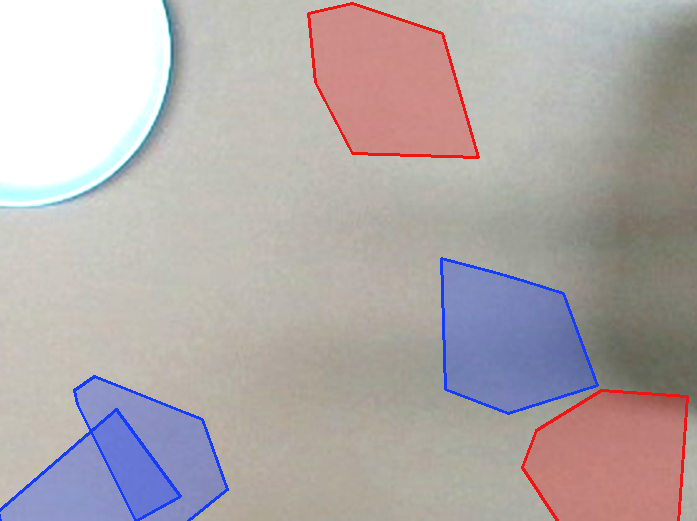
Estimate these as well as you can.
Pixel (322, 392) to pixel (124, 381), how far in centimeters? About 13 centimeters
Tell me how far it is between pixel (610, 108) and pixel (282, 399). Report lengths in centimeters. About 27 centimeters
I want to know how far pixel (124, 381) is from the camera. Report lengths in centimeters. About 62 centimeters
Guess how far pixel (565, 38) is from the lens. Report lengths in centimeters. About 62 centimeters
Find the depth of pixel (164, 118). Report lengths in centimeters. About 59 centimeters
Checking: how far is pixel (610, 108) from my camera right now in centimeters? About 63 centimeters
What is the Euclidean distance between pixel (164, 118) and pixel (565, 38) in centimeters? About 25 centimeters
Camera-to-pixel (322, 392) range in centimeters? About 64 centimeters
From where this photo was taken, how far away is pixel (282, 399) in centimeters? About 63 centimeters
